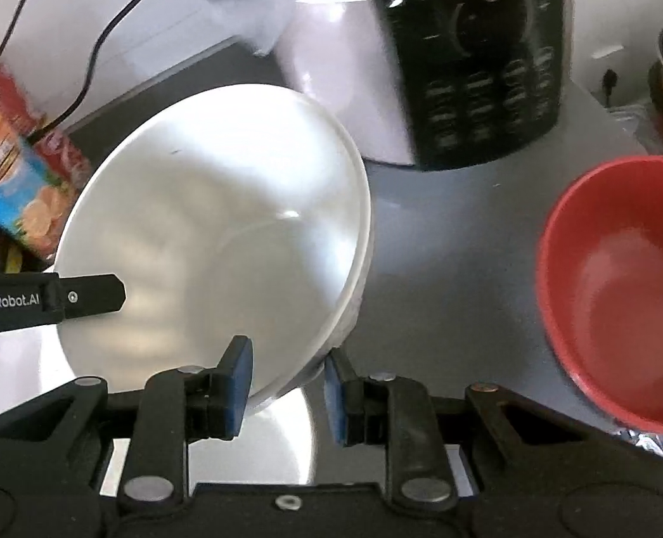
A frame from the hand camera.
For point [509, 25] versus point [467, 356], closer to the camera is point [509, 25].
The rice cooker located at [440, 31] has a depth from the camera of 234mm.
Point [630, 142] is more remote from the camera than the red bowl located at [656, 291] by 85mm.
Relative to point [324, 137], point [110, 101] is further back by 335mm.
